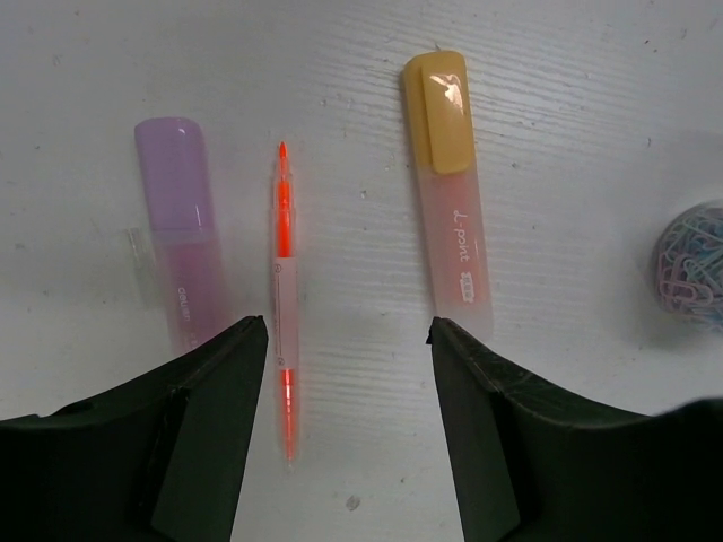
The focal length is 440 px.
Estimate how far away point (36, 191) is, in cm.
17.4
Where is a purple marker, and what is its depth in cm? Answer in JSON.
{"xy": [182, 254], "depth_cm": 17.0}
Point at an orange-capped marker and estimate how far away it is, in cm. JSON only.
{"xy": [449, 192], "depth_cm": 17.3}
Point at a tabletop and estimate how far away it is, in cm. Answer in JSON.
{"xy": [565, 92], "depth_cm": 18.0}
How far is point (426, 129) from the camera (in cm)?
16.7
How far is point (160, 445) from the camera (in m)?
0.072
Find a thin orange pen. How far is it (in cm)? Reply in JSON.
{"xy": [285, 294], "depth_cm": 18.5}
